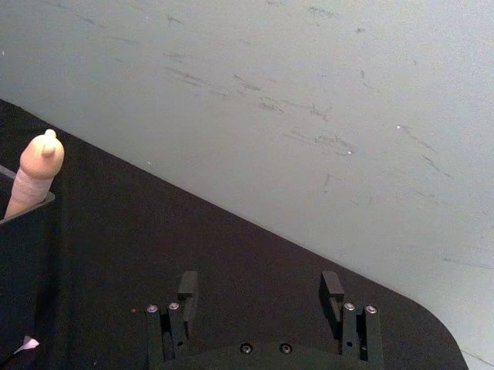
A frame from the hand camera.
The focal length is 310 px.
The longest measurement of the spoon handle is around 4.8cm.
